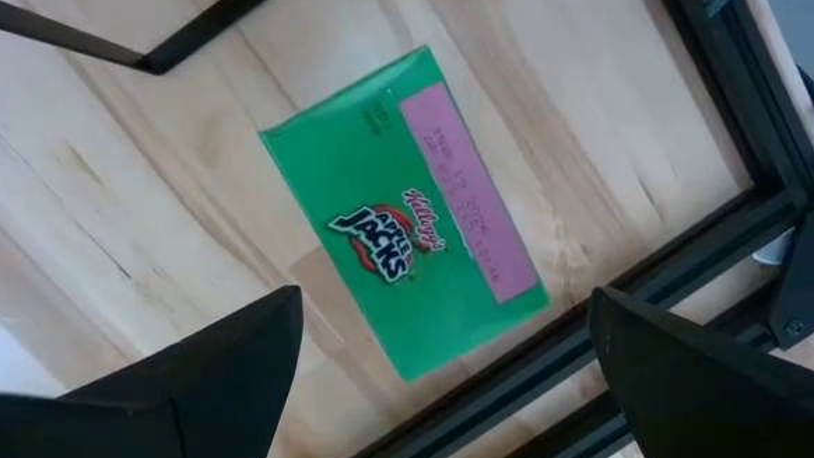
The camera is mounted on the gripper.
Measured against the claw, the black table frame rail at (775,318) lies right.
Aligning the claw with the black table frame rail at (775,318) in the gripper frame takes 183 mm right and 69 mm down.
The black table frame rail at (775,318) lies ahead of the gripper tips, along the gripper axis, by 107 mm.
